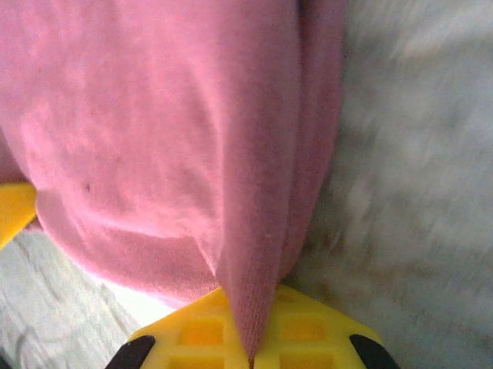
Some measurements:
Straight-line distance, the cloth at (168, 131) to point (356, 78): 2.2 in.
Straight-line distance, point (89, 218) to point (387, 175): 4.7 in.
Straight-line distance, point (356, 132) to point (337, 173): 0.4 in.
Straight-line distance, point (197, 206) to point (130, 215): 1.3 in.
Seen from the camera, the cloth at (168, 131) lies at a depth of 3.8 in.
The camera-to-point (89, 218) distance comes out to 5.2 in.
